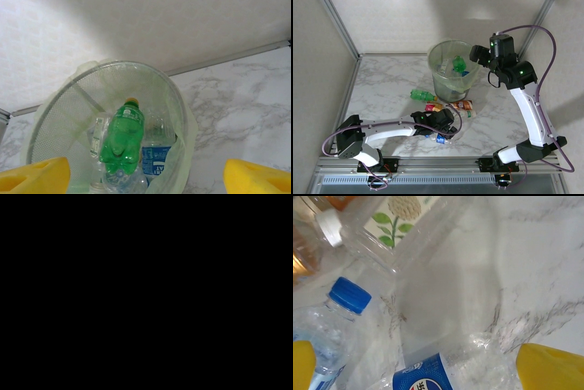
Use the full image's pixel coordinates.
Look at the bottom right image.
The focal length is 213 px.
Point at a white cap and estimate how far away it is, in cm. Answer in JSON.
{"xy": [329, 229], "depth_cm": 17.1}
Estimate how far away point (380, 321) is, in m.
0.203
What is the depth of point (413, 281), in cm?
20.8
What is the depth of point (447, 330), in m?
0.203
